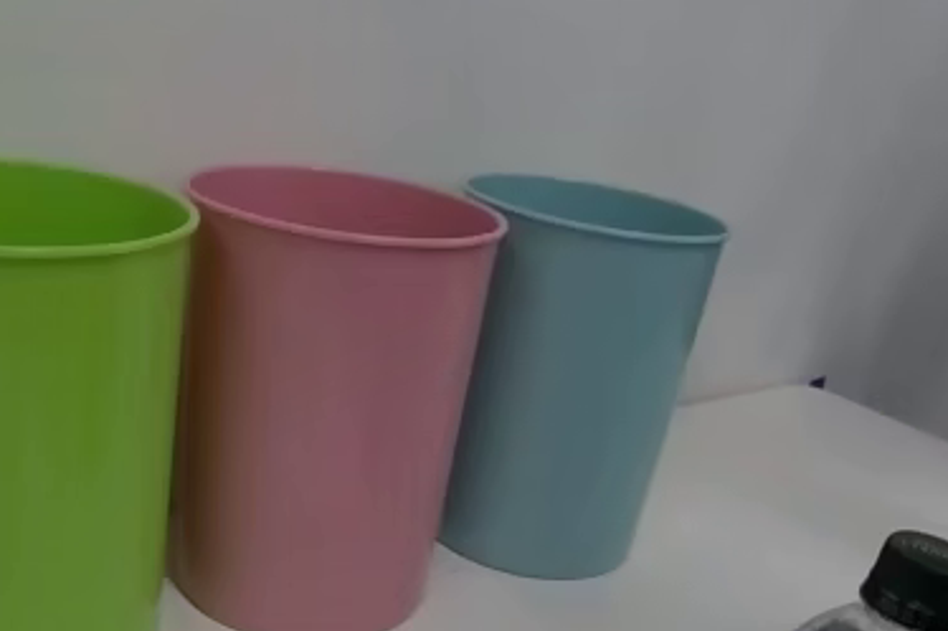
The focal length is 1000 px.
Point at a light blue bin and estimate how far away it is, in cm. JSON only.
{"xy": [589, 330], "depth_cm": 54.8}
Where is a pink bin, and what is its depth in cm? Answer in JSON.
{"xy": [328, 363], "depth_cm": 45.4}
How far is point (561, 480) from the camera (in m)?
0.584
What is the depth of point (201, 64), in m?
0.532
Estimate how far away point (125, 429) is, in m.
0.401
